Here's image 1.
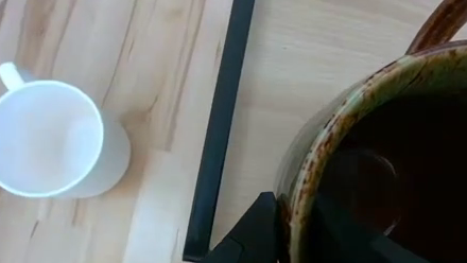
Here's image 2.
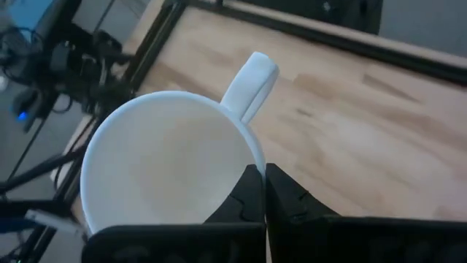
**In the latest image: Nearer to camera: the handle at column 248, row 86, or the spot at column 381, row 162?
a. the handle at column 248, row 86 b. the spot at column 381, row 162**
a

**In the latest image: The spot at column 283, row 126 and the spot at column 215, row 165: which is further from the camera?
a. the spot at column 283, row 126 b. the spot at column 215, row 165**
a

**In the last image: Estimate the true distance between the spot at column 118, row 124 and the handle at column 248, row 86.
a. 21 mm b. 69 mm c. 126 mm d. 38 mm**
b

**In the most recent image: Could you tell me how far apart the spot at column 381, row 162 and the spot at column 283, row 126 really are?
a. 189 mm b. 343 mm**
a

